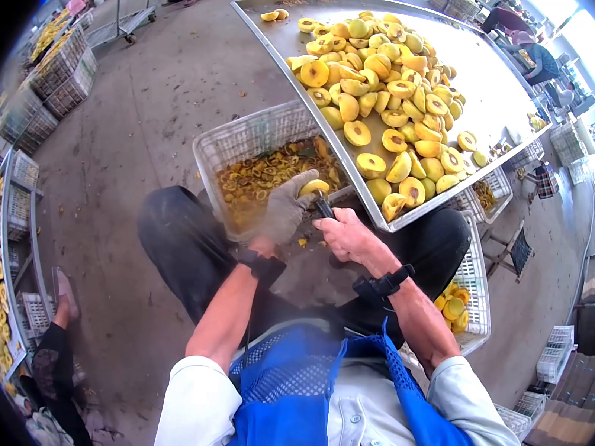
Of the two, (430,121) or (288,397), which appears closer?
(288,397)

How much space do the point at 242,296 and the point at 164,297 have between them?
2.011ft

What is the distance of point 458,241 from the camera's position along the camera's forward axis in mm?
391

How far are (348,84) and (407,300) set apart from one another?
0.481 metres

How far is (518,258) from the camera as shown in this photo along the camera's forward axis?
27.40 inches

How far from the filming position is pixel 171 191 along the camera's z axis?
1.162 ft

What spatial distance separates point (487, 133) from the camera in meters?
0.628

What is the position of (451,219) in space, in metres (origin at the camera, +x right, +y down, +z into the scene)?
(0.323, -0.009, 0.403)

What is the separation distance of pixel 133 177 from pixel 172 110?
389 millimetres

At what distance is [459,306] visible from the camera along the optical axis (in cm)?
66.7

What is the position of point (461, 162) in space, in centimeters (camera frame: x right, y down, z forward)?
(44.2, -17.0, 48.7)

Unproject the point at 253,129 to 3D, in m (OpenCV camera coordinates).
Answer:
(-0.150, -0.314, 0.717)

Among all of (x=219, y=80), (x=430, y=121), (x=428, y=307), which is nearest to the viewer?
(x=428, y=307)

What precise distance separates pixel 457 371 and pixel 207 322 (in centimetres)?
38.7

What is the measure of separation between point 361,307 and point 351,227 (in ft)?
0.654

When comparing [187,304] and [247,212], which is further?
[247,212]

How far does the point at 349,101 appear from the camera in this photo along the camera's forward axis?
467mm

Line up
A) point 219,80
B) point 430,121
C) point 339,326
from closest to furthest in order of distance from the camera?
point 339,326
point 430,121
point 219,80

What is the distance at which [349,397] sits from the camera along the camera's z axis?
0.214m

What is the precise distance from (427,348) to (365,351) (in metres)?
0.108

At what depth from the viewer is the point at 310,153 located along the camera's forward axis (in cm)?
91.5

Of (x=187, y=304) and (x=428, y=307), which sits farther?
(x=187, y=304)

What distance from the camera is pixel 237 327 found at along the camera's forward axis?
1.111 feet
